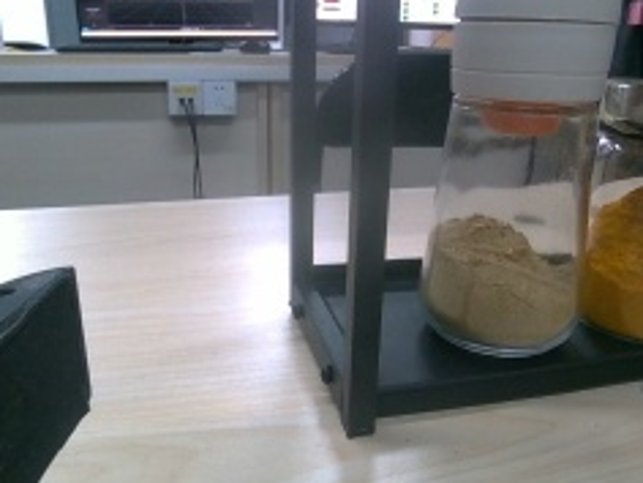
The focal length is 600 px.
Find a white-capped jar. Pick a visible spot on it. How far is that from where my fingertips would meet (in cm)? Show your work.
Where the fingertips would meet: at (358, 290), depth ~ 11.4 cm
White-capped jar: at (535, 28), depth ~ 23.0 cm
Ahead = object depth - fingertip depth = 23.0 - 11.4 = 11.6 cm
Right of the fingertips ~ 7.9 cm
Down from the fingertips ~ -9.4 cm
Straight-line distance = sqrt(ahead**2 + right**2 + down**2) = sqrt(11.6**2 + 7.9**2 + (-9.4)**2) = 16.9 cm
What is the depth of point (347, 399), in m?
0.231
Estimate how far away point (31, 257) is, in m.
0.426
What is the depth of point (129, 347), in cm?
29.4
